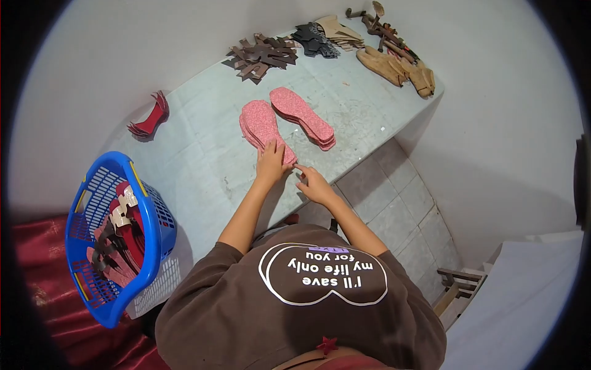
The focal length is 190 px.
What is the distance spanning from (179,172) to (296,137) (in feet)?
1.344

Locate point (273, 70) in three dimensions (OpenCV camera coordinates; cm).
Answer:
(-10.4, -44.2, 64.8)

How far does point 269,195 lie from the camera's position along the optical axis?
576 millimetres

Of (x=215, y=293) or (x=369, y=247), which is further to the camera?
(x=369, y=247)

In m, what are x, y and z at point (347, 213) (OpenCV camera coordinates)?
(0.110, 0.070, 0.424)

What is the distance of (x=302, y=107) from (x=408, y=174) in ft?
4.064

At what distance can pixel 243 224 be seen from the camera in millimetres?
392

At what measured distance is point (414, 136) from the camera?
1.288 metres

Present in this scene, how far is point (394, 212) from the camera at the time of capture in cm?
135.2

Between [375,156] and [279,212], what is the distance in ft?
3.576

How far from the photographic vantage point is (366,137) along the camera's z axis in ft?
2.067

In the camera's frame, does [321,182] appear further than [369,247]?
Yes

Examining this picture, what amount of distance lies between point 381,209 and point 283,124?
3.546ft

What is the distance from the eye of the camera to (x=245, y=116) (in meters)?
0.566

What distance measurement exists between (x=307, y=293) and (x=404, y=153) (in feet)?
5.177

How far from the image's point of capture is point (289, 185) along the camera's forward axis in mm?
574

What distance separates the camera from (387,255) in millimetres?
356

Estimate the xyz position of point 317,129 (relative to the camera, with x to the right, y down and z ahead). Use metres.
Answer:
(0.053, -0.166, 0.574)

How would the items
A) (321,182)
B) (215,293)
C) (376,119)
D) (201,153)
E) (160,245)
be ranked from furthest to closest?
(376,119), (201,153), (321,182), (160,245), (215,293)

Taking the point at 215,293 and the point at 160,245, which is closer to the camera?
the point at 215,293

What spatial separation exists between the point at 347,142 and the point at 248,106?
0.354 meters

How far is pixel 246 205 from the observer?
417 millimetres

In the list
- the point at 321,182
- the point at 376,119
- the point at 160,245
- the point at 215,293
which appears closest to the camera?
the point at 215,293
